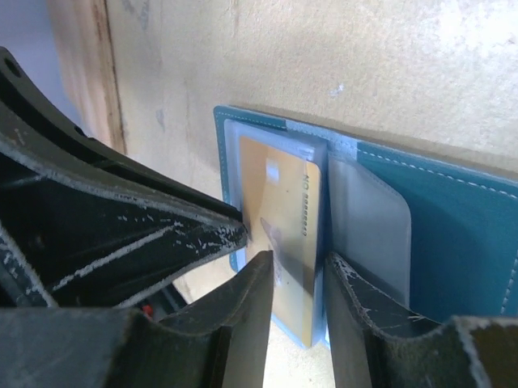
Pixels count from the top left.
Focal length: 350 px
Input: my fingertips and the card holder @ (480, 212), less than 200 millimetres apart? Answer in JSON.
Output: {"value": true}
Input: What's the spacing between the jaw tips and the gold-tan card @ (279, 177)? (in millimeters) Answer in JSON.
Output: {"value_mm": 36}
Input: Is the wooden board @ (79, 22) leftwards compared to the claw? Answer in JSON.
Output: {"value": true}
